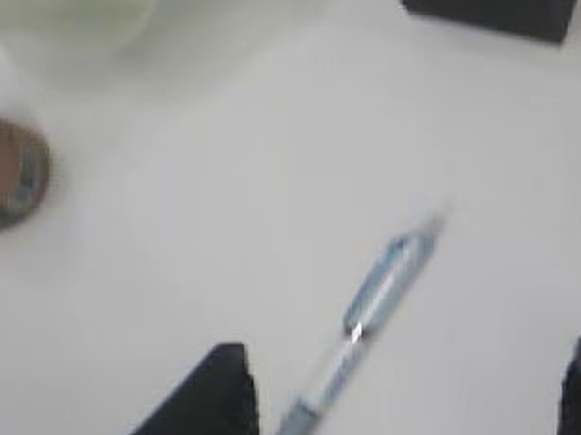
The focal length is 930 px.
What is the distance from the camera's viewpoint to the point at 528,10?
1.125ft

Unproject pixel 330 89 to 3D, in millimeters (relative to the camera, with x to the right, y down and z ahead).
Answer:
(17, -57, 410)

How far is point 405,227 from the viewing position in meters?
0.387

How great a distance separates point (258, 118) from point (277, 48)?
33 millimetres

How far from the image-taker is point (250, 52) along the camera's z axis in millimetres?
427

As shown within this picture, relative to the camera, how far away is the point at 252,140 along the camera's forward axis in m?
0.419

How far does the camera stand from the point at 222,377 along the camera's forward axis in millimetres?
108

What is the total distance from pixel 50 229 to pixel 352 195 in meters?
0.146

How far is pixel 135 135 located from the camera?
44.1 centimetres

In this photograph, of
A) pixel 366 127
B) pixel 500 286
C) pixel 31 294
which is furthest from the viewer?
pixel 31 294

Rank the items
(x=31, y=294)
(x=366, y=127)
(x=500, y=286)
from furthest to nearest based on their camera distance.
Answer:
(x=31, y=294) > (x=366, y=127) > (x=500, y=286)

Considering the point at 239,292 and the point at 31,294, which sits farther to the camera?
the point at 31,294

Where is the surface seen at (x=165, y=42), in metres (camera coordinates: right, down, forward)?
(-0.058, -0.082, 0.443)

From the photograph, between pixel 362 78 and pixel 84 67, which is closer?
pixel 362 78

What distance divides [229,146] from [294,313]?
0.081 metres

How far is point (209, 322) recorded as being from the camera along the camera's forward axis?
412mm

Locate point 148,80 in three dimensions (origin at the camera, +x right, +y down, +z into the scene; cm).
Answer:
(-6.5, -6.4, 44.3)

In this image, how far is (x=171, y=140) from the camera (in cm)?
43.4

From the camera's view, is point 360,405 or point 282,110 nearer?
point 360,405

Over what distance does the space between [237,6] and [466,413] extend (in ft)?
0.689

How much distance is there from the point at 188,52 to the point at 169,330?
12.7 cm

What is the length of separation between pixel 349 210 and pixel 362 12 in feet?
0.296

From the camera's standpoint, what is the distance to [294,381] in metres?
0.394
